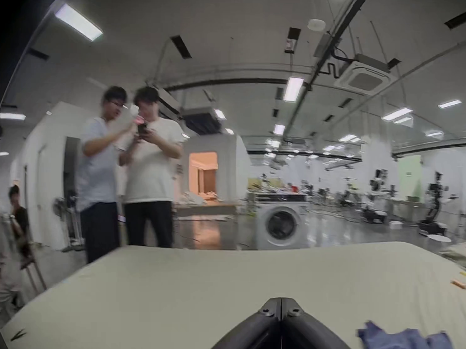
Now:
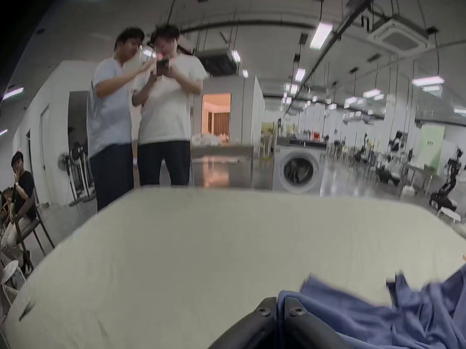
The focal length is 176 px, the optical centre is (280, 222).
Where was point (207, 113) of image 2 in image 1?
[196, 171]
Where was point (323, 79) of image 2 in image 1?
[301, 131]
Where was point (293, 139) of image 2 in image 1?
[273, 194]
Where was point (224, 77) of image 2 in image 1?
[209, 135]
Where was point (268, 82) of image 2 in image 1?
[251, 139]
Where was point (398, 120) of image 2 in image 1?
[376, 158]
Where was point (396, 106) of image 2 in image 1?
[372, 145]
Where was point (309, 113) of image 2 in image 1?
[293, 165]
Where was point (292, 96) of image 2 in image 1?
[275, 150]
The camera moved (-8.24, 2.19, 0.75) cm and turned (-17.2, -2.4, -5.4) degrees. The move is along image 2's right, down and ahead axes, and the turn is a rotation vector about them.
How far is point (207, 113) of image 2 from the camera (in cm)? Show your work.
Match in image 1: (196, 171)
Lens distortion: too large to triangulate
Depth ≈ 545.7 cm
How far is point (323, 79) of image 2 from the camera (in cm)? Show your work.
Match in image 1: (301, 131)
Lens distortion: too large to triangulate
Depth ≈ 572.1 cm
